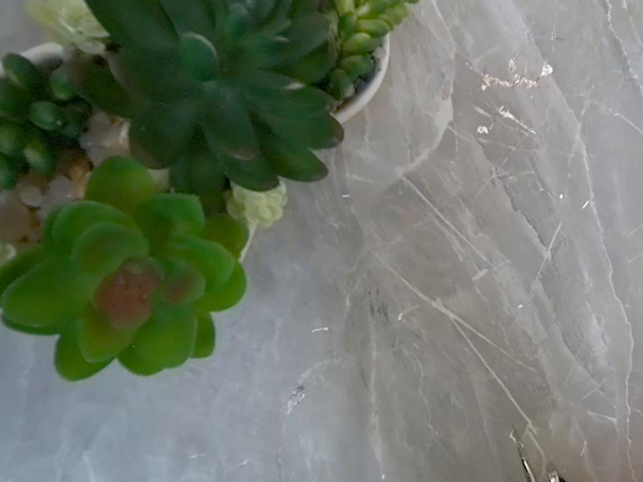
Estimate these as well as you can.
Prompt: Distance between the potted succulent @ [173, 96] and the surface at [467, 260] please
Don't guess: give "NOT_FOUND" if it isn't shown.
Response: distance from the potted succulent @ [173, 96] to the surface at [467, 260] is roughly 166 millimeters

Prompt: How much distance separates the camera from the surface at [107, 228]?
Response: In this image, the depth of the surface at [107, 228] is roughly 135 millimeters.

